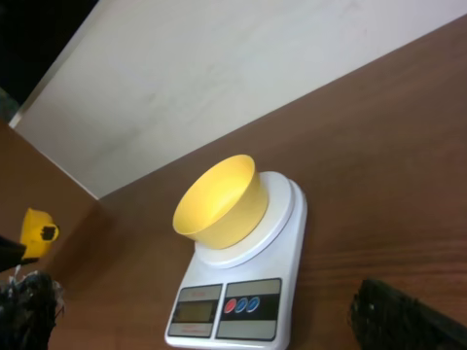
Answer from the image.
1. How far must the fingertips go to be at the small yellow scoop @ column 41, row 231?
[1] 20.0 centimeters [2] 72.8 centimeters [3] 138.7 centimeters [4] 38.2 centimeters
[4] 38.2 centimeters
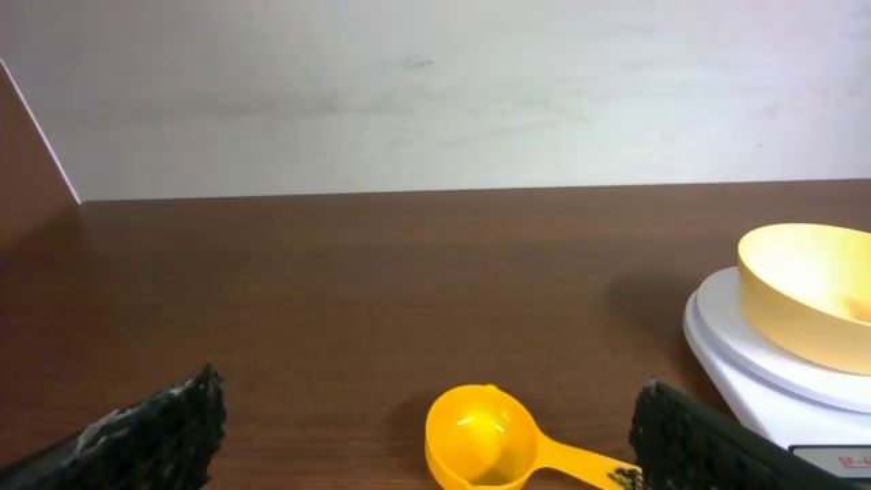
2. How far must the fingertips go to be at the scale @ column 799, row 402?
[1] 28.5 centimeters [2] 13.5 centimeters
[1] 28.5 centimeters
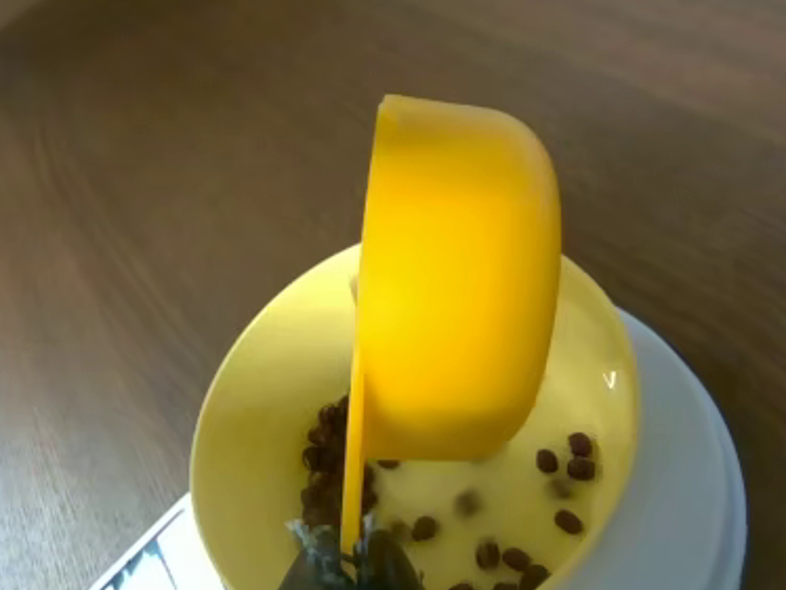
3. How far must the fingertips go to be at the small yellow scoop @ column 459, row 265?
[1] 1.0 centimeters [2] 2.2 centimeters [3] 4.8 centimeters [4] 0.5 centimeters
[3] 4.8 centimeters
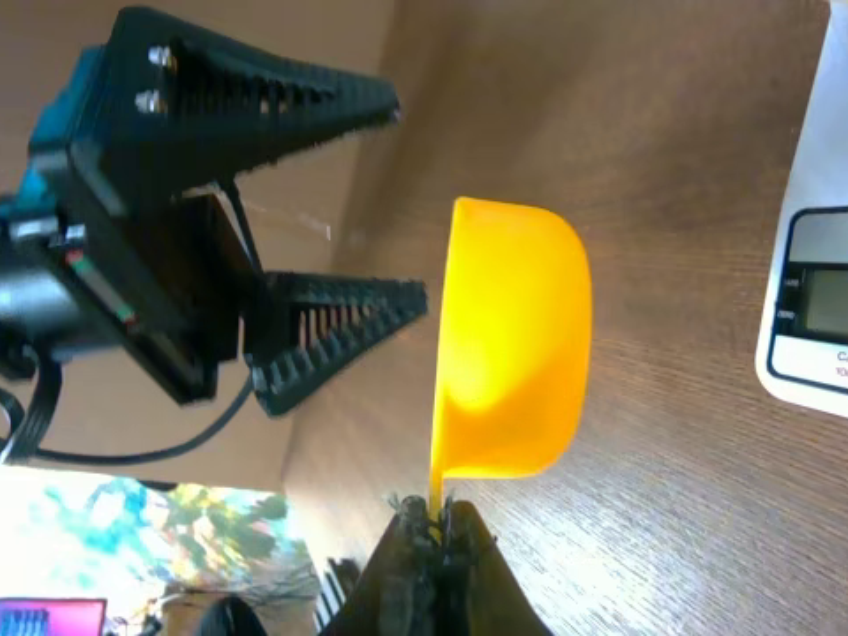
4. How far must the fingertips go to be at the yellow plastic scoop @ column 514, row 333?
[1] 1.2 centimeters [2] 0.7 centimeters [3] 2.0 centimeters [4] 3.6 centimeters
[4] 3.6 centimeters
